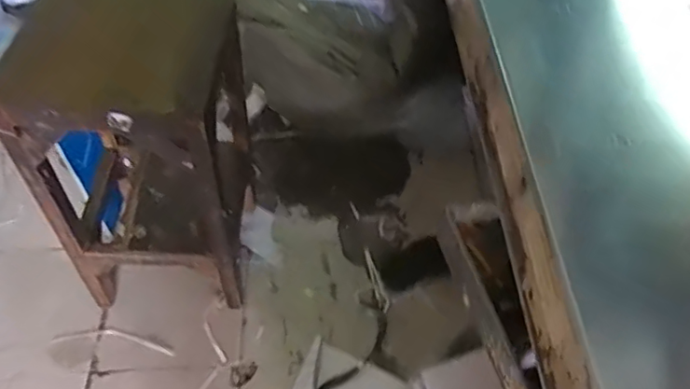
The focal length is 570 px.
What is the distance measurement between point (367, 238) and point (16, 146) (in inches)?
28.91

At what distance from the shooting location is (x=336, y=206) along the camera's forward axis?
1.389 metres

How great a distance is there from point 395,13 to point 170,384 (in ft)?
3.039

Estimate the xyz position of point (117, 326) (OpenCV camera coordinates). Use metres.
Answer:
(-0.468, 0.272, 1.203)

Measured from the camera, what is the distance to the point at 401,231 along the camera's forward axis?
1.356 meters

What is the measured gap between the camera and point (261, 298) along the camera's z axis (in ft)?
4.106

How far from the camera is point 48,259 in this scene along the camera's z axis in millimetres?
1275

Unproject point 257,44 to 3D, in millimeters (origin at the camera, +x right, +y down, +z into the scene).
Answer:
(-204, -354, 1397)

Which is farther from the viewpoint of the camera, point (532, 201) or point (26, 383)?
point (26, 383)

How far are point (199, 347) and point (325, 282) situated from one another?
11.75 inches

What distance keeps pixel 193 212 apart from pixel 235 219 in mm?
137

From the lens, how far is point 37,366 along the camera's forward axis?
1.151 metres

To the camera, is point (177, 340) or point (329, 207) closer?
point (177, 340)

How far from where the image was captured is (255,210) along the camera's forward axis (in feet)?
4.465

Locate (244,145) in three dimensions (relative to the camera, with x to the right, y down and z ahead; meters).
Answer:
(-0.199, -0.096, 1.174)

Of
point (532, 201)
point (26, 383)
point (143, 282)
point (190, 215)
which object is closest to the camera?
point (532, 201)

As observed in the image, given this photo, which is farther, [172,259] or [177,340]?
[177,340]

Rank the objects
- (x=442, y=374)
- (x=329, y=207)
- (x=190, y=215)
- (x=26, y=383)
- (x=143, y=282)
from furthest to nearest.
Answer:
1. (x=329, y=207)
2. (x=143, y=282)
3. (x=26, y=383)
4. (x=190, y=215)
5. (x=442, y=374)

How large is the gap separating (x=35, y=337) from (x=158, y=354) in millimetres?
246

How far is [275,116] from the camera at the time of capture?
1511 millimetres

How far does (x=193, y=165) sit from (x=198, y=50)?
0.619 ft

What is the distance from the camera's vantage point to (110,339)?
1.186m

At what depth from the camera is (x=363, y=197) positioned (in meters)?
1.399
